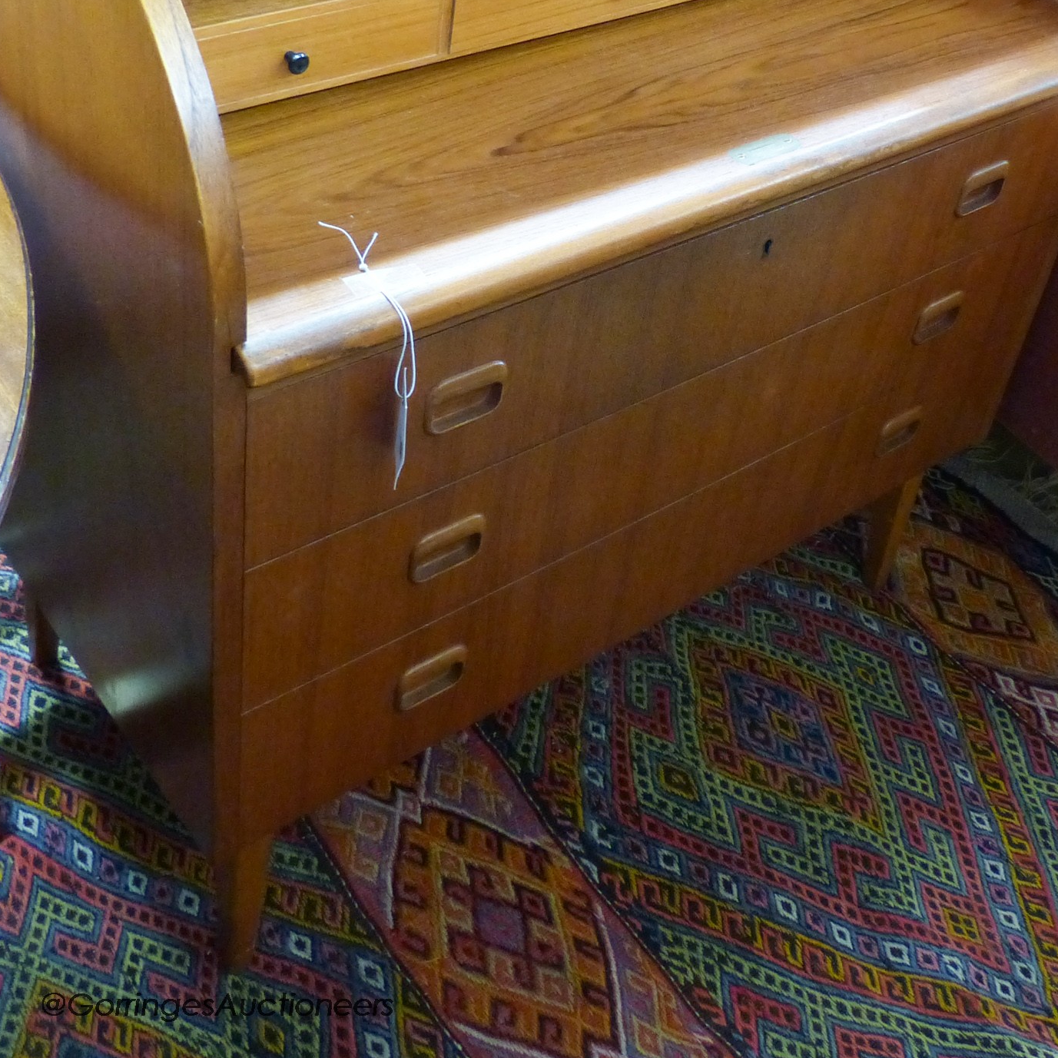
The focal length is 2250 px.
Give the true size of the white string tie along its longest axis.
about 0.22 m
I'd like the distance from the camera to the curved side panel of bureau at 91,218.
about 1.87 m
